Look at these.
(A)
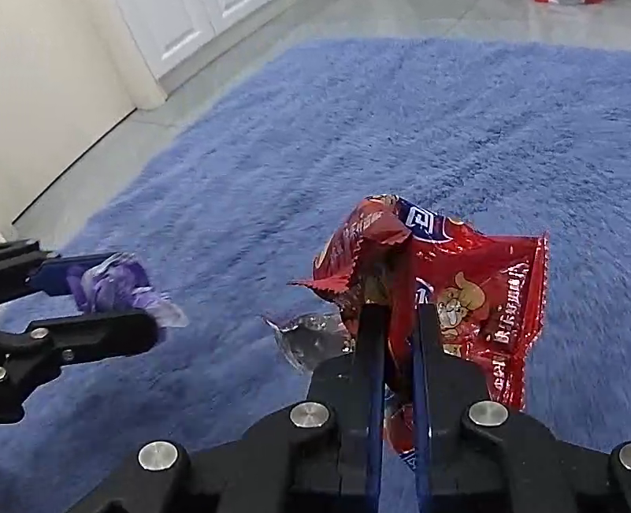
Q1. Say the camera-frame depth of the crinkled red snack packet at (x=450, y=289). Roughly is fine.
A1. 5 inches

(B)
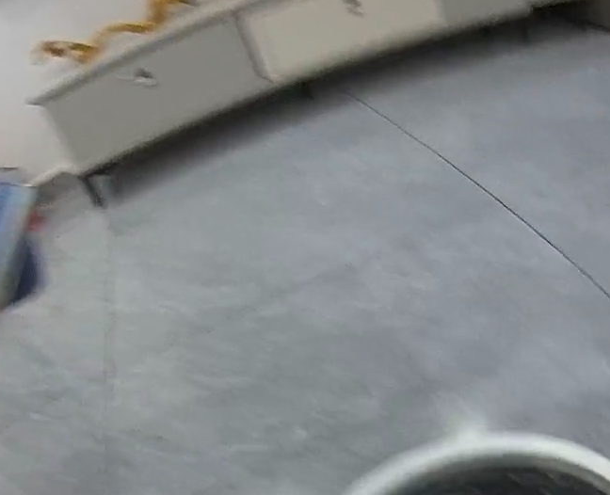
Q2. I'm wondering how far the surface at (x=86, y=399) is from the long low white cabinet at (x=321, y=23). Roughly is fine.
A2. 49 inches

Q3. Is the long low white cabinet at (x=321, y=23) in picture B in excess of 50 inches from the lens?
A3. Yes

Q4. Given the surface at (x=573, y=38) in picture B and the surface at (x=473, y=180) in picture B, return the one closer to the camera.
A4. The surface at (x=473, y=180) in picture B

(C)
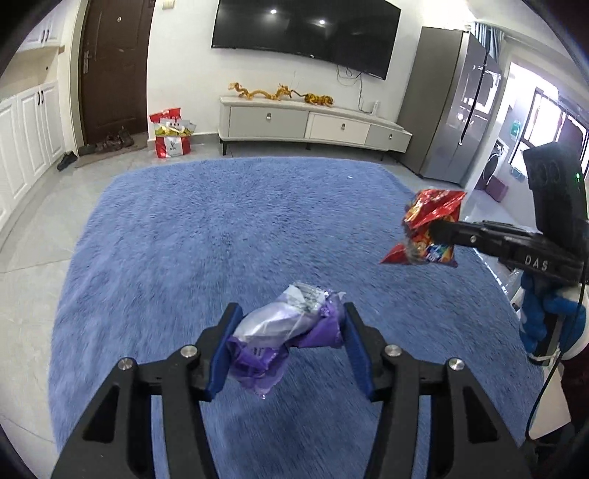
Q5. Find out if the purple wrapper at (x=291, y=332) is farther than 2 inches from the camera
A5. Yes

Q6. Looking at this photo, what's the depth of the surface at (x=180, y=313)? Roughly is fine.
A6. 7 inches

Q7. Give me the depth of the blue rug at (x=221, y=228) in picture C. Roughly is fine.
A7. 10 inches

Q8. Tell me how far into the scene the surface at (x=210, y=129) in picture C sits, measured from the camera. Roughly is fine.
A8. 61 inches

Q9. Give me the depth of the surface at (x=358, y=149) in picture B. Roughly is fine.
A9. 56 inches

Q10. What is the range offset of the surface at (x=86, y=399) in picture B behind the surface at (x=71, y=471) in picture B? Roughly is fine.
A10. 5 inches

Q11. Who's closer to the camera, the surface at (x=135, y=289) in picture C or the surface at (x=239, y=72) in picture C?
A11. The surface at (x=135, y=289) in picture C

